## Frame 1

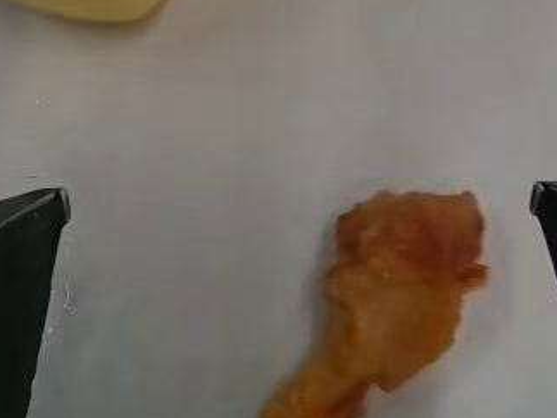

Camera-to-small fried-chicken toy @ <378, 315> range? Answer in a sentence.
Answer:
It's 6.2 inches away.
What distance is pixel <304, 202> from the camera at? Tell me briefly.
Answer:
Close to 7.2 inches.
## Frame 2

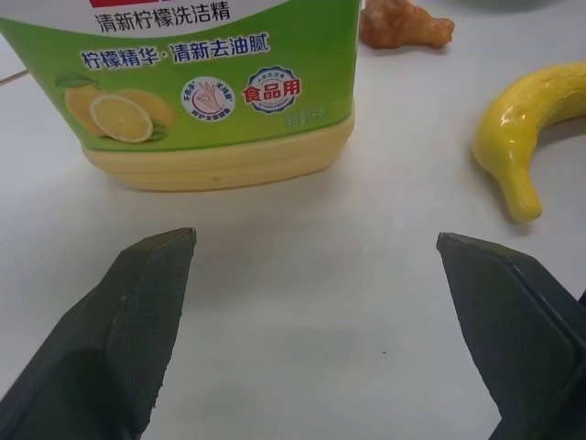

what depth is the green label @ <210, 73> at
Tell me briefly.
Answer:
5.5 inches.
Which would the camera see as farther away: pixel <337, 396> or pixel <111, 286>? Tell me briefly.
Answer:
Pixel <337, 396>, by depth.
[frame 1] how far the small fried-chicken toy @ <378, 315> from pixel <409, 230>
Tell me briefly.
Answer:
Around 0.8 inches.
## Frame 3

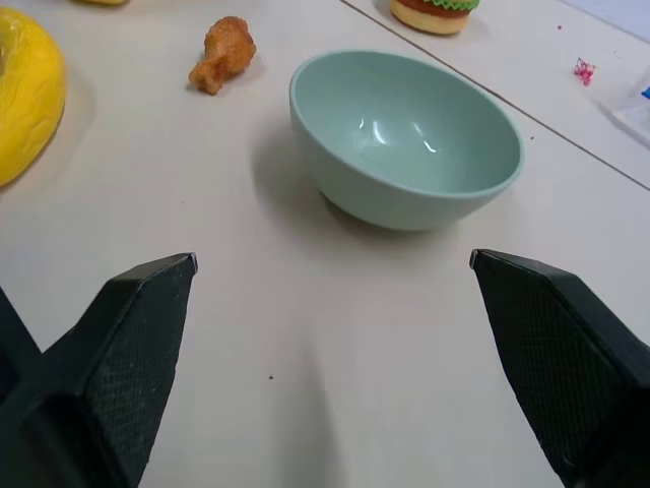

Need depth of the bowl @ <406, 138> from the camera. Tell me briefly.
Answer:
Approximately 10.8 inches.
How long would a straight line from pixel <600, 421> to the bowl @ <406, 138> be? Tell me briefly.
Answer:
Somewhere around 9.4 inches.
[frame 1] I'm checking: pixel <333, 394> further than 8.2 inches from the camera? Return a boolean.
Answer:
False
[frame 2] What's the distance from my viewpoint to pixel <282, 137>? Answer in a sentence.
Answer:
Pixel <282, 137> sits about 6.6 inches away.
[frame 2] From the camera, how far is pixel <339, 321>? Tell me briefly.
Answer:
About 6.2 inches from the camera.
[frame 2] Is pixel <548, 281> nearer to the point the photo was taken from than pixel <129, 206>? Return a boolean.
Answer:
True
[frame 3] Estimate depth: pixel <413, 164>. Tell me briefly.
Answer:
10.5 inches from the camera.
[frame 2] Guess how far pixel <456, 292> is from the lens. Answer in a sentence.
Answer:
The depth is 3.6 inches.
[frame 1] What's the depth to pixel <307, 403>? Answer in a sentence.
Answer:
Its depth is about 6.3 inches.
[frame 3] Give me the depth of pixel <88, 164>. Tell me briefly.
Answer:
Approximately 9.3 inches.
